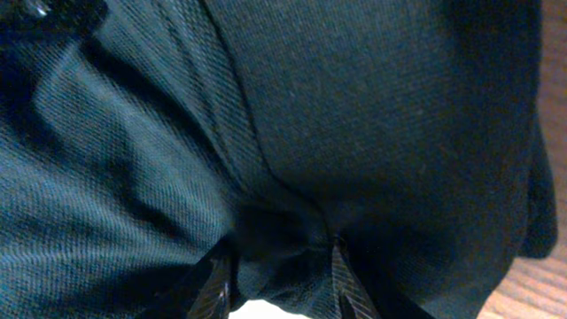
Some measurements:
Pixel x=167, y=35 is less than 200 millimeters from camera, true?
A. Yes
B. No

A.

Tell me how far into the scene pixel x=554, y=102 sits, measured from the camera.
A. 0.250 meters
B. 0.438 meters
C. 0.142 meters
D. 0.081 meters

D.

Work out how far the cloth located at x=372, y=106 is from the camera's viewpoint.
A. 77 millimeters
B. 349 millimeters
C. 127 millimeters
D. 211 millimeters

A.

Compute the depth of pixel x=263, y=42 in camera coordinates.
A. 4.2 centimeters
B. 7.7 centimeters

B.

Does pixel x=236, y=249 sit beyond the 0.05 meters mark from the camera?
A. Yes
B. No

A.

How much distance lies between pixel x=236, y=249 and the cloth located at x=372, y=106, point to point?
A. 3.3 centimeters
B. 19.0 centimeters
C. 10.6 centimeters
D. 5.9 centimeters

D.

